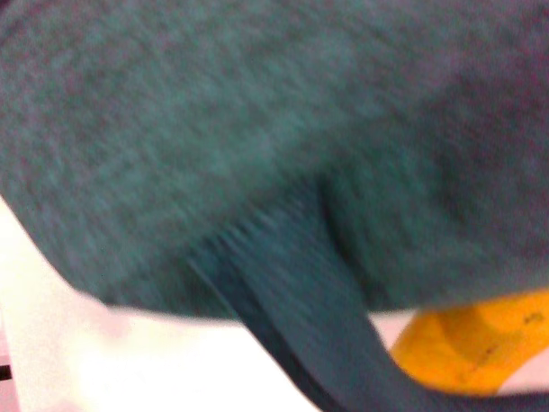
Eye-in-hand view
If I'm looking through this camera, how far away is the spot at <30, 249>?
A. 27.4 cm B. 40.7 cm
A

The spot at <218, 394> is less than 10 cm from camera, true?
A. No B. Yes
A

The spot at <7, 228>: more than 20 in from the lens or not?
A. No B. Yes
A

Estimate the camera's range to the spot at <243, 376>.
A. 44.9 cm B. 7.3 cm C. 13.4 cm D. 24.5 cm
D

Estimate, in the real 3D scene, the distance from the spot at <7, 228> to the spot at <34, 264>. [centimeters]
2.5 cm

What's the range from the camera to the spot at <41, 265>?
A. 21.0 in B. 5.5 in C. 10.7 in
C

